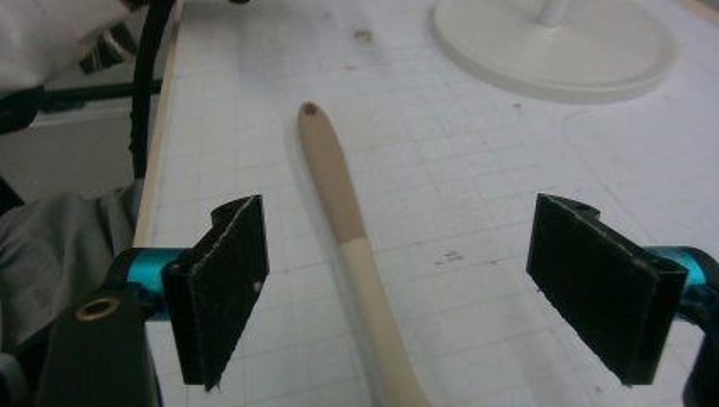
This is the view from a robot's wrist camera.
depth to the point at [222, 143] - 0.252 meters
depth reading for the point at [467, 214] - 0.215 meters
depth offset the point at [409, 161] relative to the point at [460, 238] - 0.036 meters
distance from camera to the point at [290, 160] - 0.242 meters
